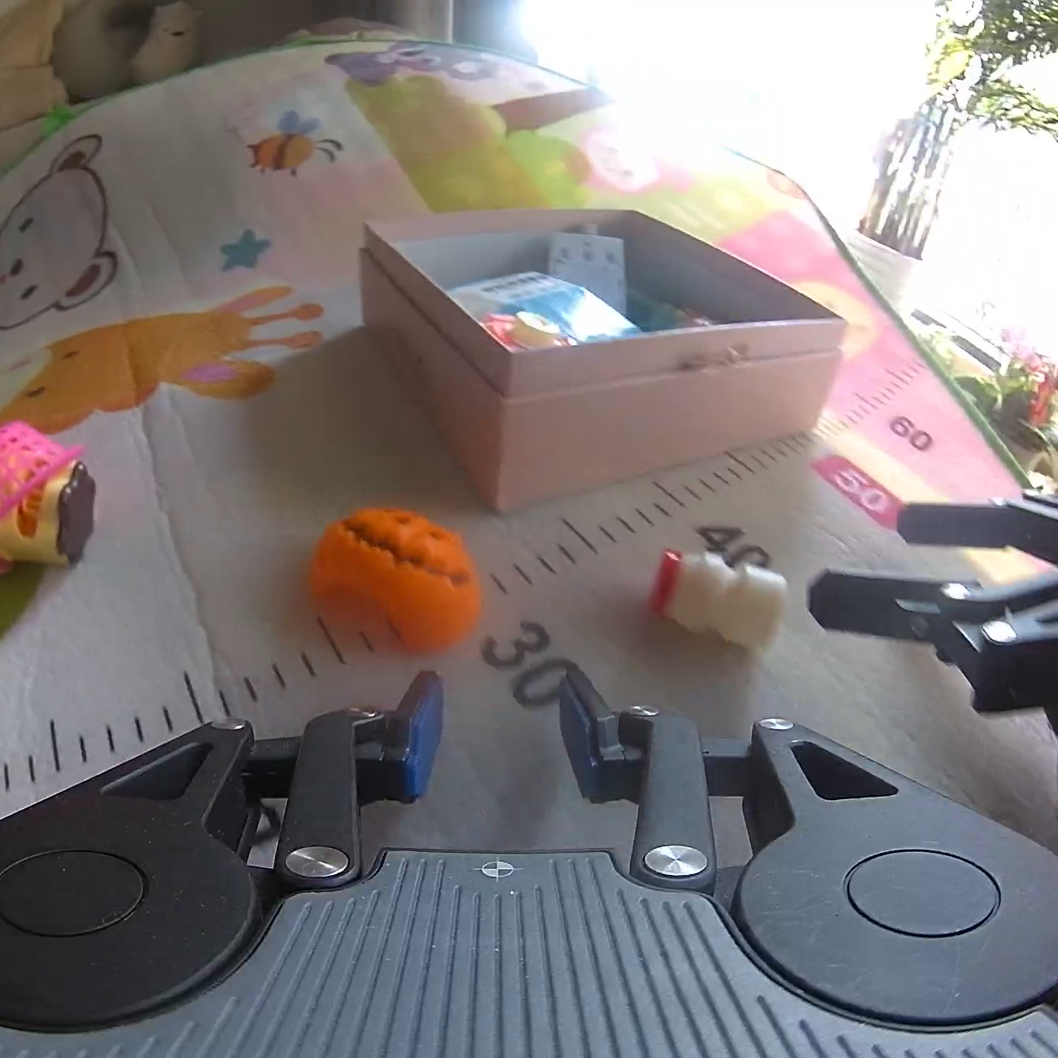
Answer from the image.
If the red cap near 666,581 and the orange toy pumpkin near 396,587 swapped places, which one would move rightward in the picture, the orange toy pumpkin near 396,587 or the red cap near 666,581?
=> the orange toy pumpkin
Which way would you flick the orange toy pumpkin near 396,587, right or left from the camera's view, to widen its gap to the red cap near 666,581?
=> left
